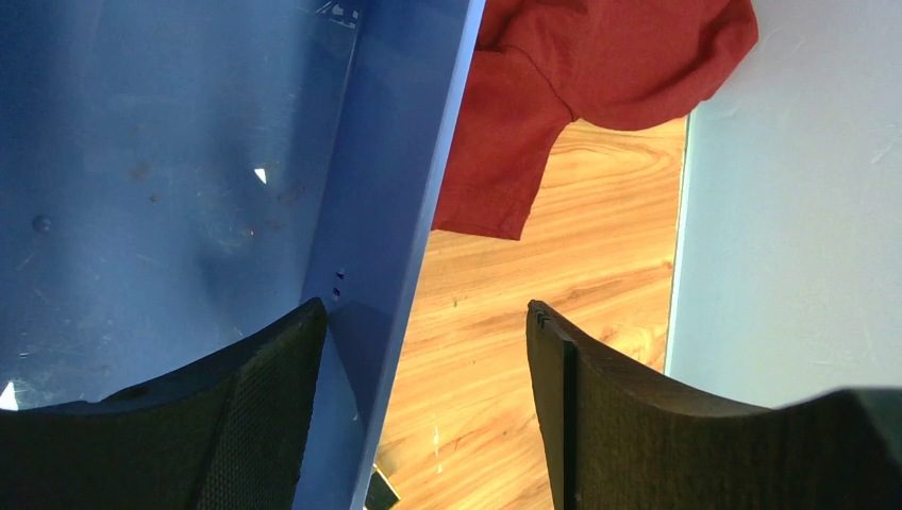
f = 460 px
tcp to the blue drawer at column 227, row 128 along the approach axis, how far About 60mm.
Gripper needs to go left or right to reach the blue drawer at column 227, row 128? My answer: left.
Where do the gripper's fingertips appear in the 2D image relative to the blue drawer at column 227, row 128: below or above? In the 2D image, the gripper's fingertips are below the blue drawer at column 227, row 128.
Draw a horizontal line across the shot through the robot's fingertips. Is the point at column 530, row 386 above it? No.
